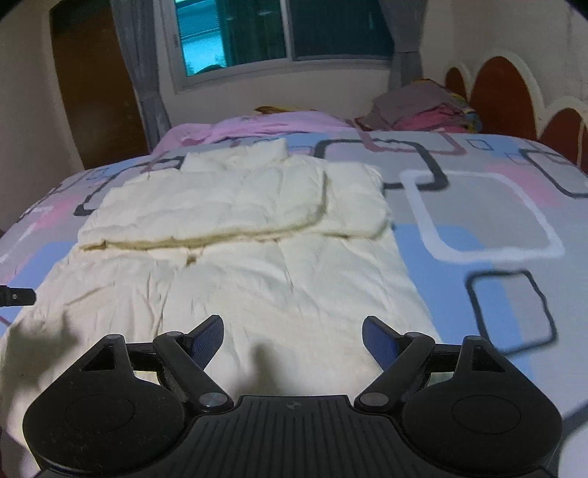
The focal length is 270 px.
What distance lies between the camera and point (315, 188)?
34.1cm

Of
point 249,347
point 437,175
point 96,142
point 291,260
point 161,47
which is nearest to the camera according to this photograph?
point 249,347

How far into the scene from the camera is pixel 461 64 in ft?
4.032

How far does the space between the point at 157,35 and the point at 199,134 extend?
1.454m

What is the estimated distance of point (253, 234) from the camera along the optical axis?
31.0 cm

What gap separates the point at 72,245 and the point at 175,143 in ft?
2.903

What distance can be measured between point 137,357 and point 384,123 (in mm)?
1650

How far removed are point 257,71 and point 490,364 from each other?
207.1 centimetres

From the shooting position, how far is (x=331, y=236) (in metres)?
0.302

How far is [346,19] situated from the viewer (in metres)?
1.368

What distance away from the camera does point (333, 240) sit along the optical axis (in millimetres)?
297

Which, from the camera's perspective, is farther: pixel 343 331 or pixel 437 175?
pixel 437 175

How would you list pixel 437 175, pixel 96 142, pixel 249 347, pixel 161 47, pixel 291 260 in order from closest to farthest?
pixel 249 347
pixel 291 260
pixel 437 175
pixel 161 47
pixel 96 142

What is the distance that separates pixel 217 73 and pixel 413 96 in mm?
1353

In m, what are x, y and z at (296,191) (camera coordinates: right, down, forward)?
(0.003, -0.080, 0.345)

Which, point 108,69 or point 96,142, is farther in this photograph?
point 96,142

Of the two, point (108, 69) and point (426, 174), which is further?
point (108, 69)

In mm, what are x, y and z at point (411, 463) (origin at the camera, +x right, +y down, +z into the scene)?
(21, 38, 36)

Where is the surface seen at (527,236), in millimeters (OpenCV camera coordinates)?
(338, -25, 290)

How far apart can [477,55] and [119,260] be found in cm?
194.0

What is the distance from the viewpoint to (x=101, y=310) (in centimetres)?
23.9

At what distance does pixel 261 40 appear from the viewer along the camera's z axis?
59.12 inches

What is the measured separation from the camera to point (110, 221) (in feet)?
1.267
